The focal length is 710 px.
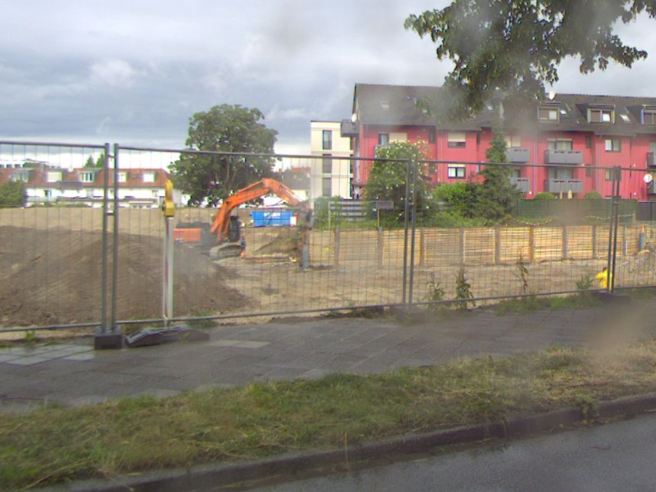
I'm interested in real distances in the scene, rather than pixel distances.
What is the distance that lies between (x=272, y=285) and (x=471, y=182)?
25.7m

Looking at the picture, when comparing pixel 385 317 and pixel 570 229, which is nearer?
pixel 385 317

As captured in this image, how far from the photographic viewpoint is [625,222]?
5397 centimetres

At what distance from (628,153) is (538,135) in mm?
9821

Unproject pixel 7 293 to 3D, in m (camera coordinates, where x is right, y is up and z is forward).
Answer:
(-11.11, -1.56, 28.19)

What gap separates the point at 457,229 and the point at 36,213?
168 feet

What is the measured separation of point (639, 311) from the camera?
8847mm

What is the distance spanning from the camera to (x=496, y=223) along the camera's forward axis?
49.7 metres

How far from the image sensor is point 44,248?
30.2 meters

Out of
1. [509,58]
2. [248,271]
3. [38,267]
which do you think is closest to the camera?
[509,58]

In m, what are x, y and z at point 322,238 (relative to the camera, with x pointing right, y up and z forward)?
(-0.16, 0.49, 45.66)

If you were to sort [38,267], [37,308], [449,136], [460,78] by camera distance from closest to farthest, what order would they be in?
1. [460,78]
2. [37,308]
3. [38,267]
4. [449,136]

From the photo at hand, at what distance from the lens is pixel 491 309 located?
30.7ft

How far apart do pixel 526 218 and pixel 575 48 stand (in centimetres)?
4701

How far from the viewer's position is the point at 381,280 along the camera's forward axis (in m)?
35.5

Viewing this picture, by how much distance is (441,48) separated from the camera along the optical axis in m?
7.96

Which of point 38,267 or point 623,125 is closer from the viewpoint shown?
point 38,267

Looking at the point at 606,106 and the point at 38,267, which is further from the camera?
the point at 606,106

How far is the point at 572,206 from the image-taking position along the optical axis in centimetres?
5552

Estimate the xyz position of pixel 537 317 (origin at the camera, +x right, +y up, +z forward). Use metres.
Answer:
(2.59, -0.86, 8.61)

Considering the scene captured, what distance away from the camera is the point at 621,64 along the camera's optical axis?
8.42 metres

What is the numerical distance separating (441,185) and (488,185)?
4907 mm

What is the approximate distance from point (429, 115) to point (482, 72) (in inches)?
39.6
